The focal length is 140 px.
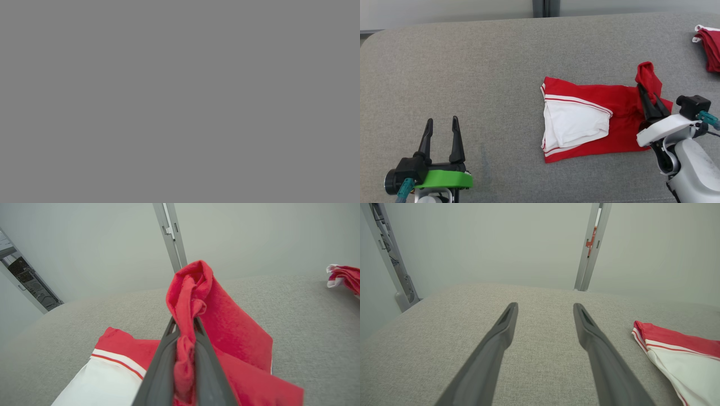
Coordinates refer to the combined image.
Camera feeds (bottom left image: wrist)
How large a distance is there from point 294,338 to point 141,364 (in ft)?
0.72

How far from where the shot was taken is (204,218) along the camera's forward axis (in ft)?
1.75

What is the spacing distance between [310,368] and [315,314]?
0.10 metres

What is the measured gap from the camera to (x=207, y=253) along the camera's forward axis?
0.61 metres

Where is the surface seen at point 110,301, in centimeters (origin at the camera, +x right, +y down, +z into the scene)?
(-22.2, -0.9, 43.9)

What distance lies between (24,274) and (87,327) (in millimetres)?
1966

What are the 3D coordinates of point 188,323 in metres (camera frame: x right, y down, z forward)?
(0.005, 0.012, 0.085)

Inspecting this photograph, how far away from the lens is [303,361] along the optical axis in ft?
0.54

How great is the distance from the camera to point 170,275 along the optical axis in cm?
72.0

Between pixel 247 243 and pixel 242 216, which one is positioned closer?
pixel 242 216

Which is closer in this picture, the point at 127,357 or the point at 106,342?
the point at 127,357

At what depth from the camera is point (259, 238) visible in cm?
53.2

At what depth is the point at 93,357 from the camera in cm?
23.2

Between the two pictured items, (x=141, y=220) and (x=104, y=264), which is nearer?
(x=141, y=220)

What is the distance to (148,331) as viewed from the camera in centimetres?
26.9

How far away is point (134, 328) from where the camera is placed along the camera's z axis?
29.1 cm

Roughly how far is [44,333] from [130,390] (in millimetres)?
393
